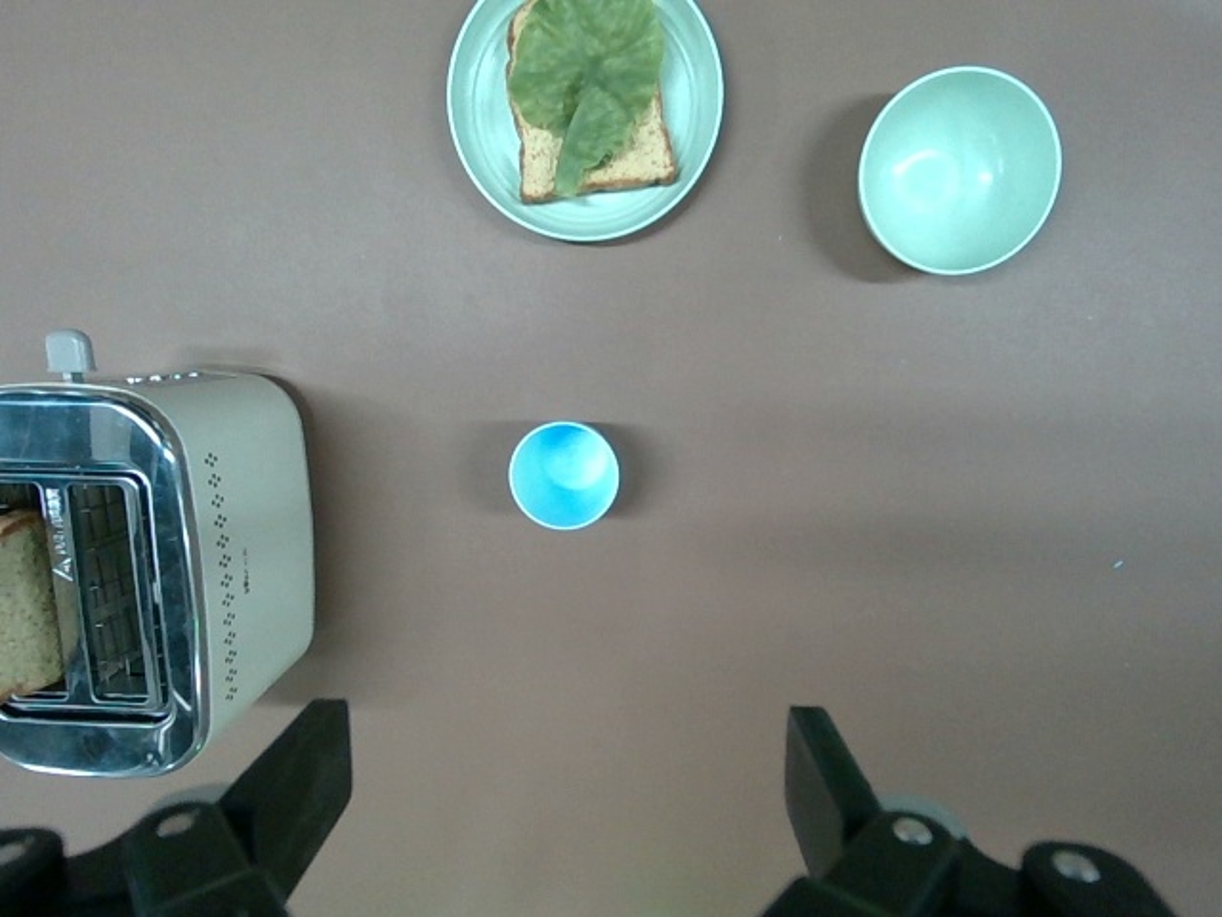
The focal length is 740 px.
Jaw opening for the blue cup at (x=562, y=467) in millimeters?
84 millimeters

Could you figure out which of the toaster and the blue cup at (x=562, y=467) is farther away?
the blue cup

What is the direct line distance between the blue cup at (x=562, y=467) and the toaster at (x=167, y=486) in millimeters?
272 millimeters

